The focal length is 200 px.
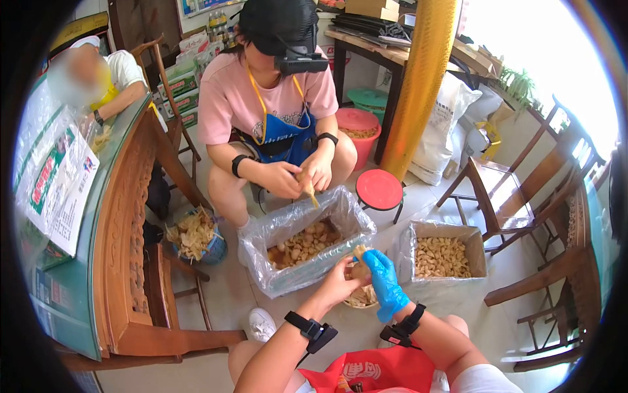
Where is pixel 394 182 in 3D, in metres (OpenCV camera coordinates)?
(0.350, -0.060, 0.887)

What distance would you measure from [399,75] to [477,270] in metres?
0.97

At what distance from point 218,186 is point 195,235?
0.30 metres

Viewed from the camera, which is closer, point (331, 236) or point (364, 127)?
point (331, 236)

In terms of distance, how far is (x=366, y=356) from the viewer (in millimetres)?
437

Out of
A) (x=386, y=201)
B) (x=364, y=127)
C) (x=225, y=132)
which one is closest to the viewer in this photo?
(x=225, y=132)

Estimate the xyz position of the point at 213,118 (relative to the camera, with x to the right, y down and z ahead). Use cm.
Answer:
(-31.1, -22.8, 50.4)

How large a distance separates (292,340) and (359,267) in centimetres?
20.9

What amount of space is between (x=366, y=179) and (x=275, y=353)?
0.79 meters

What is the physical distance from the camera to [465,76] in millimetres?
739

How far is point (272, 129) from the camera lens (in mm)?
663

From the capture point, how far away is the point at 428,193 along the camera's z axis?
111.2 centimetres

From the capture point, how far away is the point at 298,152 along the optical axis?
2.614 ft

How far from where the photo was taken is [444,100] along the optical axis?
2.511ft

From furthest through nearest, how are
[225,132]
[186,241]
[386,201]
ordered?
[386,201]
[186,241]
[225,132]

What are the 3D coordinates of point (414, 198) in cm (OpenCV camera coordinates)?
(56.8, 1.7, 110.0)

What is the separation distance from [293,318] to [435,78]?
2.848 ft

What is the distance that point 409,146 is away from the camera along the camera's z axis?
0.88 meters

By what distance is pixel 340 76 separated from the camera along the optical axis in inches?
48.85

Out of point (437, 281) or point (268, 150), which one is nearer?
point (437, 281)

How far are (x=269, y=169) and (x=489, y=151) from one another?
4.740 feet

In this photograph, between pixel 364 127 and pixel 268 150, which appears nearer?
pixel 268 150

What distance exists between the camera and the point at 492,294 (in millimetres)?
681
